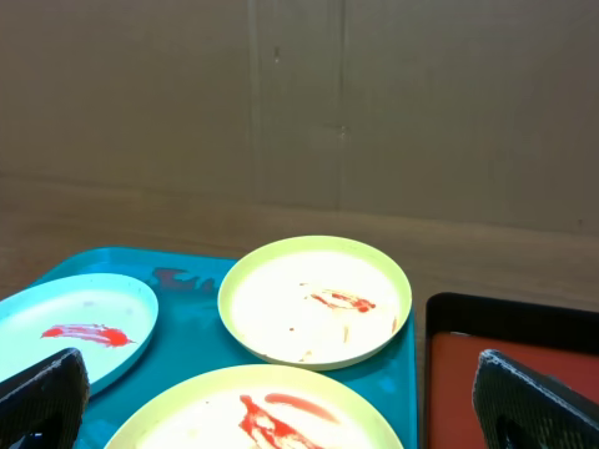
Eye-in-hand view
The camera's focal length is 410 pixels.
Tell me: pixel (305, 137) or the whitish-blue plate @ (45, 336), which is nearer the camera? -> The whitish-blue plate @ (45, 336).
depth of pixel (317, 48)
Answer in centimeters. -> 57.4 cm.
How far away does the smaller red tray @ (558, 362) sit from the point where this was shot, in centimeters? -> 34.4 cm.
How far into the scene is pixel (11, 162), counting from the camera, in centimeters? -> 86.8 cm.
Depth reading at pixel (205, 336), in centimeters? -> 38.1 cm.
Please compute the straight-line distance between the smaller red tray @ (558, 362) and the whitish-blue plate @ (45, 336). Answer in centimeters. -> 46.2 cm.
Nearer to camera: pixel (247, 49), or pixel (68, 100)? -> Pixel (247, 49).
